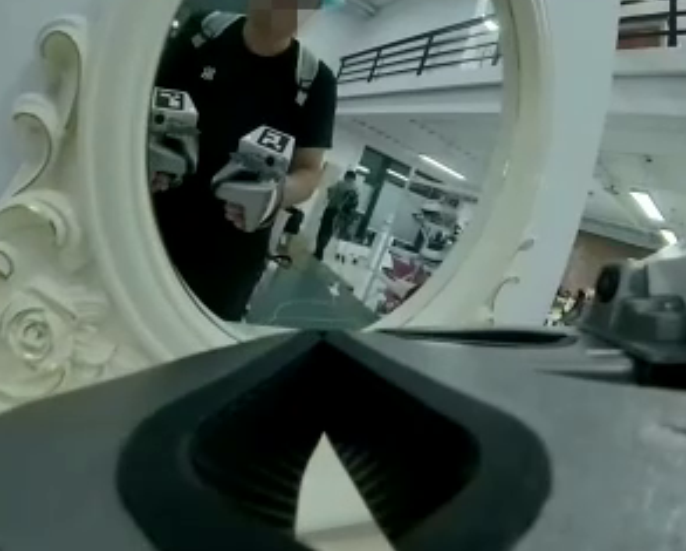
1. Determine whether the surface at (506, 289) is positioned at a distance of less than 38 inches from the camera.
yep
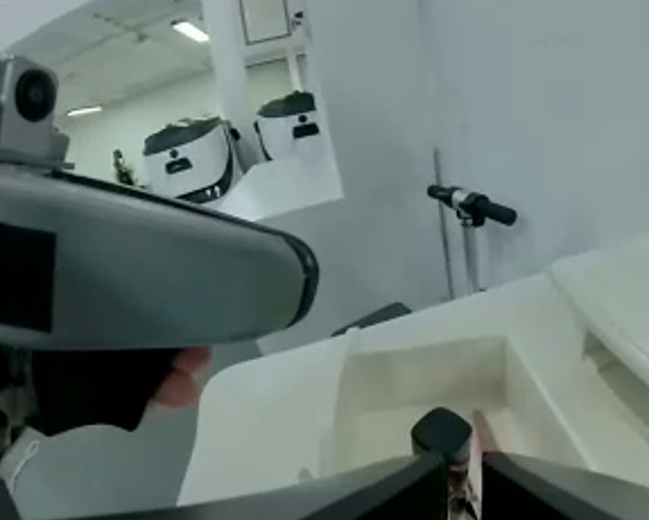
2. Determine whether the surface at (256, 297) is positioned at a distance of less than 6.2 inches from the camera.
yep
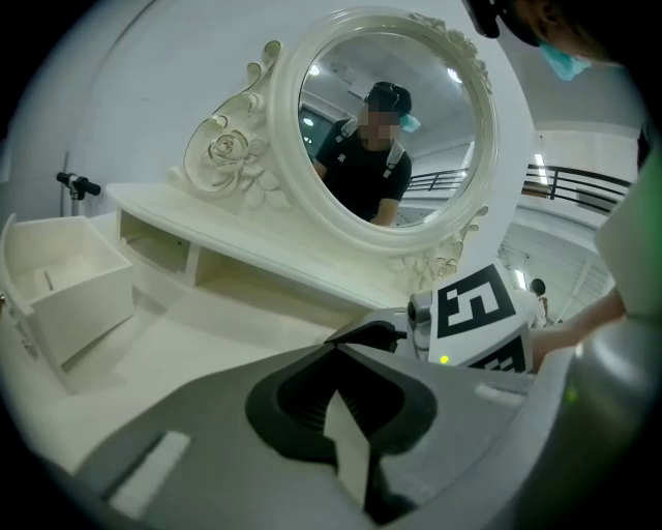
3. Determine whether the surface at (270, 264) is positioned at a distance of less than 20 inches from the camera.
yep
